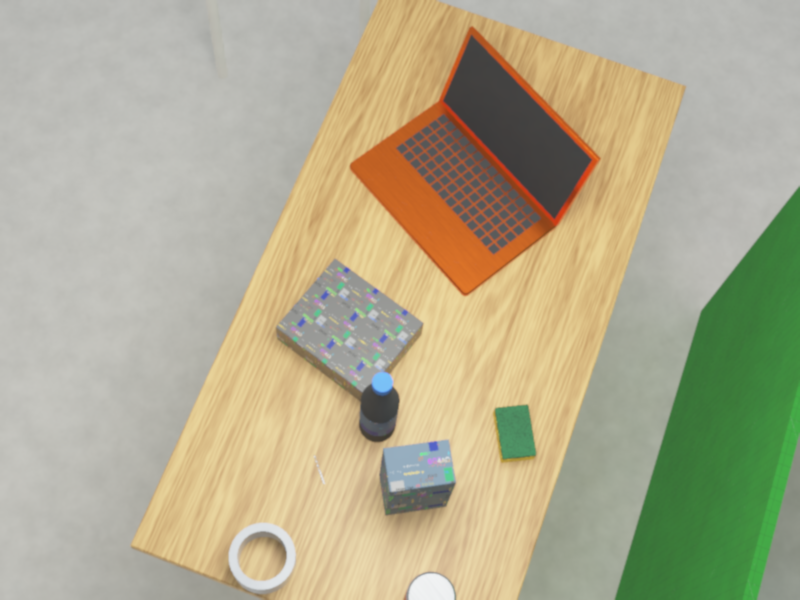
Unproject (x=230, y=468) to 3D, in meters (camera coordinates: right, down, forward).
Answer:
(-0.271, 0.269, 1.962)

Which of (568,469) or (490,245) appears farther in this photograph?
(568,469)

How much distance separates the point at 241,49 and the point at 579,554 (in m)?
1.588

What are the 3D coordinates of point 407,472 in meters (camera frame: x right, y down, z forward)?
(0.011, 0.253, 1.798)

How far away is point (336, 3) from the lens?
3374 mm

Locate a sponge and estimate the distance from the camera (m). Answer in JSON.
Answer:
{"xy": [514, 433], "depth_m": 1.977}

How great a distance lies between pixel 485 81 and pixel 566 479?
1.181 m

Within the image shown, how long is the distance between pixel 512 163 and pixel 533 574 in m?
1.121

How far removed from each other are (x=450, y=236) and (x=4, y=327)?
1376mm

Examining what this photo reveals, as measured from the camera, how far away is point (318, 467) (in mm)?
1967

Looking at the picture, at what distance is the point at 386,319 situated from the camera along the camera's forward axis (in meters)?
2.004

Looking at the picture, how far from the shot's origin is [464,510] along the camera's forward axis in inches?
77.04

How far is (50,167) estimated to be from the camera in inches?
124.00

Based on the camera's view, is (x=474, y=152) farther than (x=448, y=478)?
Yes

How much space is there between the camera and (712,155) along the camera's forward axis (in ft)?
10.698

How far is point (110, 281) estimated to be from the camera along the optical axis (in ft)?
9.990

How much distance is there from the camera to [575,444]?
2.953 metres

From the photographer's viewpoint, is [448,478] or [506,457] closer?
[448,478]
